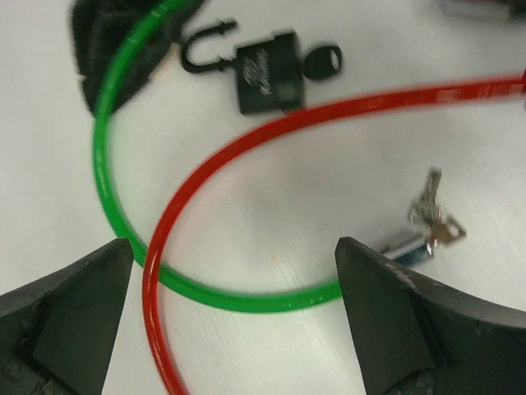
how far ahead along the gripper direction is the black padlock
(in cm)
15.8 cm
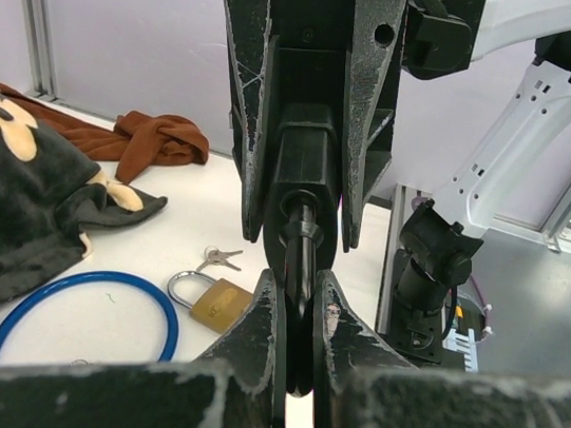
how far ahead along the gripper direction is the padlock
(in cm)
17.7 cm
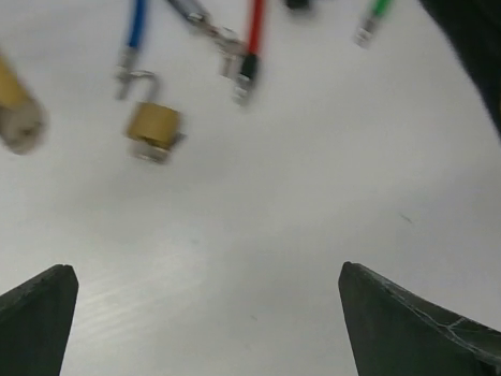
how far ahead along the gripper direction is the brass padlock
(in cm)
20.3 cm
